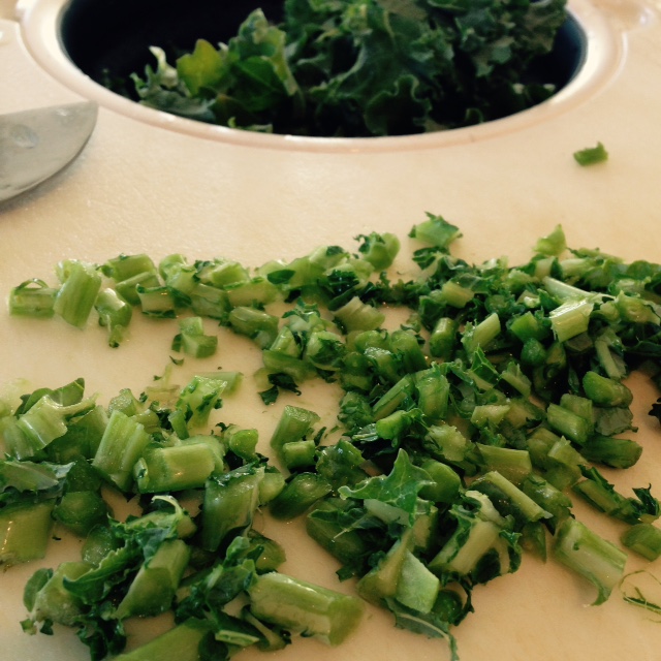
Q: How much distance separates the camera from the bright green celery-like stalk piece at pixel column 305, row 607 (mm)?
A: around 197 millimeters
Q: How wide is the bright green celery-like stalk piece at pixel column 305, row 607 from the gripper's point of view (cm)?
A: around 0.9 centimeters
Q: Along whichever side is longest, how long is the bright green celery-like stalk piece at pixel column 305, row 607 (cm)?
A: around 2.1 centimeters
